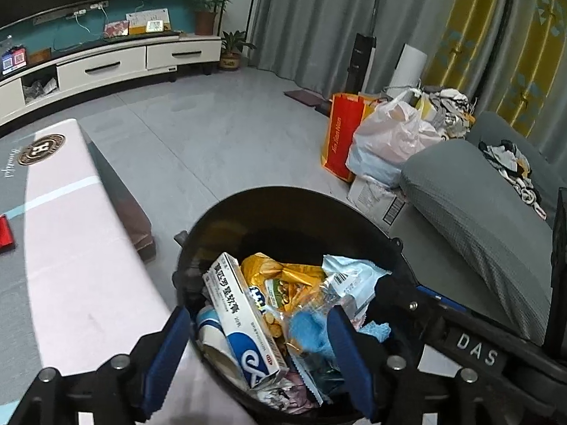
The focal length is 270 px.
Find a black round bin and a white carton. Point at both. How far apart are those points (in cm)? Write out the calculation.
Black round bin: at (288, 224), depth ≈ 29.5 cm
White carton: at (247, 333), depth ≈ 22.0 cm
Difference across the image ≈ 10.8 cm
Depth difference = 29.5 - 22.0 = 7.5 cm
Distance = √(difference across the image² + depth difference²) = √(10.8² + 7.5²) = 13.1 cm
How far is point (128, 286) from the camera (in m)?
0.184
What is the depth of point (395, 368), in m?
0.068
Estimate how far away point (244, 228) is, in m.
0.278
